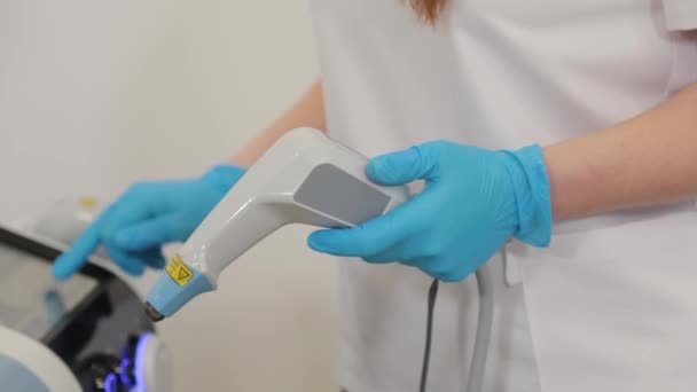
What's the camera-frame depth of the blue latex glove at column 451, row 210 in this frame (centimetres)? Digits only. 83.2
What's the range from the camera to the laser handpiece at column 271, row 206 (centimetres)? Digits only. 81.5
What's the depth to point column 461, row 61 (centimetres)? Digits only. 92.5
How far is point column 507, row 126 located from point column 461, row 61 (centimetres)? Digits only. 6.7
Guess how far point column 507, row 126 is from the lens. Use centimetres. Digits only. 92.4
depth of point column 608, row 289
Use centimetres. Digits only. 90.7
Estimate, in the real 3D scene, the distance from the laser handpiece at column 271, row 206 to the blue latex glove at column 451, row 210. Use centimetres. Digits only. 13.6
